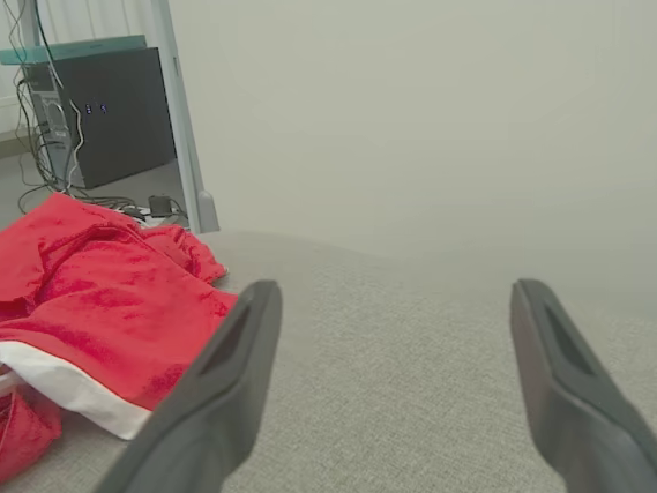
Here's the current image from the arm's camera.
What's the camera depth reading for pixel (247, 10) in centimeters? Tell me briefly.
=> 94.0 centimetres from the camera.
Pixel (568, 167) — depth in centimeters? Tell me briefly.
=> It's 67.9 centimetres away.
What's the range from the camera to pixel (241, 143) in centimeters? Tell me briefly.
=> Maybe 106.7 centimetres.
From the camera's point of view, is pixel (590, 446) or pixel (584, 98) farther away? Tell me briefly.
=> Pixel (584, 98) is the more distant one.
What depth does the camera see pixel (266, 203) at in centimeters? Tell me briefly.
=> Maybe 108.4 centimetres.
